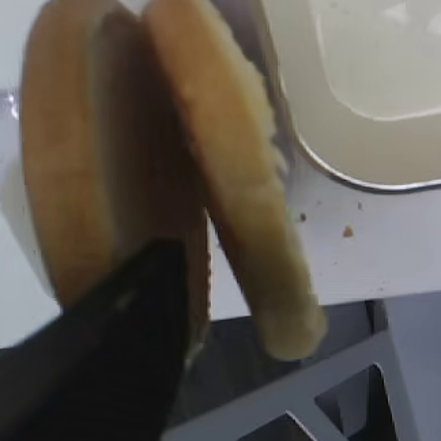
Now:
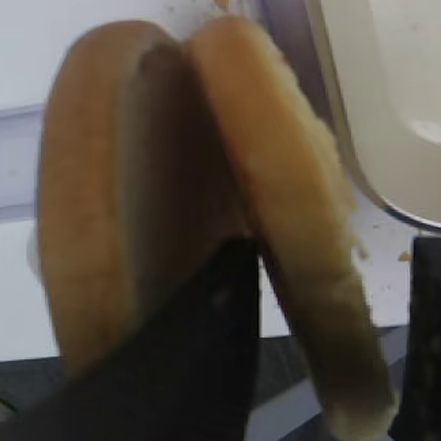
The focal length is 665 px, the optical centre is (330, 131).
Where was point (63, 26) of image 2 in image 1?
[30, 14]
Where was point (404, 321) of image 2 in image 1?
[351, 298]
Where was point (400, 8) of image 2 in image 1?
out of view
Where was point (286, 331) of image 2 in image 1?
[240, 312]
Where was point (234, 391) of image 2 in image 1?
on the gripper
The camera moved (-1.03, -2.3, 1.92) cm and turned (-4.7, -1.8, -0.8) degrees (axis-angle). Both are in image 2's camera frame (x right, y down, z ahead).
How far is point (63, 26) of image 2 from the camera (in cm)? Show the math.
Same point in image 1: (30, 14)
Lens distortion: small
With the camera's turn undone = (30, 14) rotated by (4.7, 1.8, 0.8) degrees = (52, -45)
Shift in y = -45 - 26 = -71 px
Pixels from centre = -45 - 131 = -176 px
Depth = (focal length * move down - pixels from centre * move ahead) / shift = (665 * (-2.3) - (-176) * 1.92) / (-71) = (-1529.5 - (-337.92)) / (-71) = -1191.58 / (-71) = 16.8 cm
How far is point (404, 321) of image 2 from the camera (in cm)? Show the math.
Same point in image 1: (351, 298)
Lens distortion: small
With the camera's turn undone = (351, 298) rotated by (4.7, 1.8, 0.8) degrees = (369, 242)
Shift in y = 242 - 321 = -79 px
Pixels from centre = 242 - 131 = 111 px
Depth = (focal length * move down - pixels from centre * move ahead) / shift = (665 * (-2.3) - 111 * 1.92) / (-79) = (-1529.5 - 213.12) / (-79) = -1742.62 / (-79) = 22.1 cm
